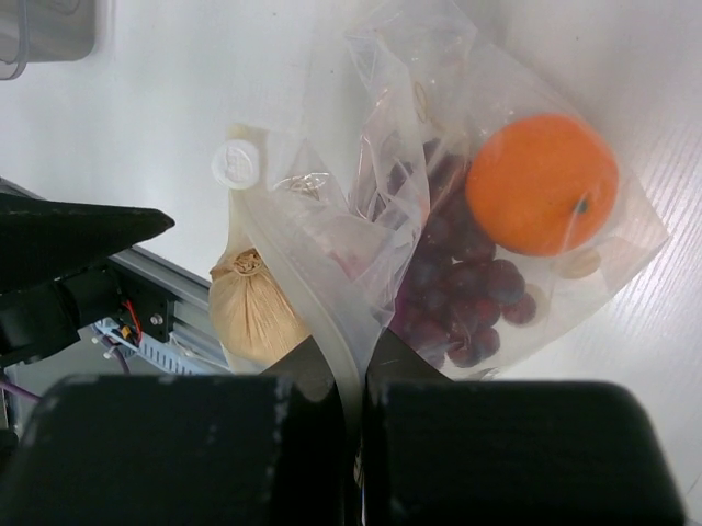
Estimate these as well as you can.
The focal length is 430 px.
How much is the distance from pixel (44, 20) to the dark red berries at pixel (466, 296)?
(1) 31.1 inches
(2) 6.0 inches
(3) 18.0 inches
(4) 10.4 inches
(3) 18.0 inches
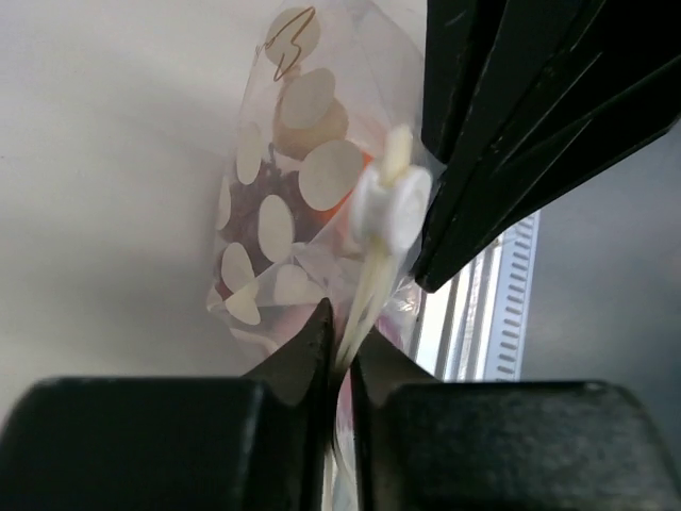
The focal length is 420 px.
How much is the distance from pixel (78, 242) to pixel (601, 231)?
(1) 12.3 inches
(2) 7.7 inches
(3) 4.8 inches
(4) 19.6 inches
(4) 19.6 inches
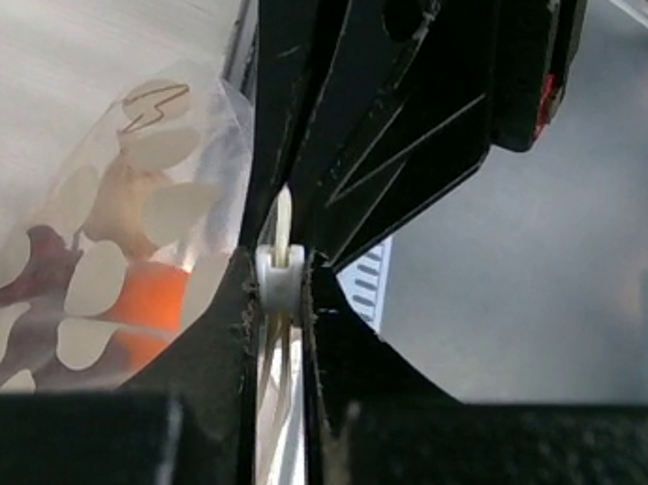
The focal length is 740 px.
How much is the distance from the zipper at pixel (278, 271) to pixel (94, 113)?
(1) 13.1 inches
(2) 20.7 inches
(1) 13.1 inches
